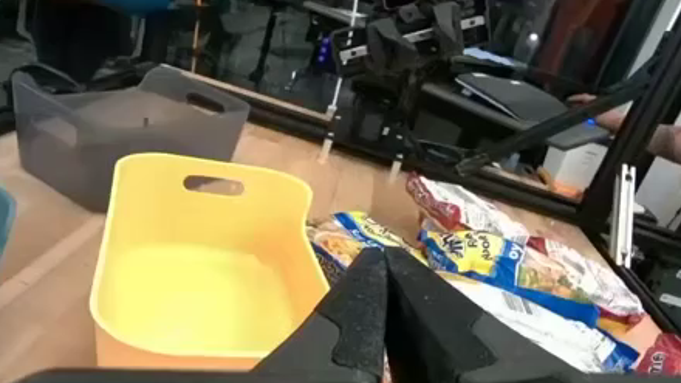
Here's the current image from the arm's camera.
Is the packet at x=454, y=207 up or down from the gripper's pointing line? Down.
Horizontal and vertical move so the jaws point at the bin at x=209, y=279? 10.5 cm left, 14.8 cm down.
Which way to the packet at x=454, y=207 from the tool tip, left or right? Right.
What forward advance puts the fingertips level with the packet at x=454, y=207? Approximately 35.9 cm.
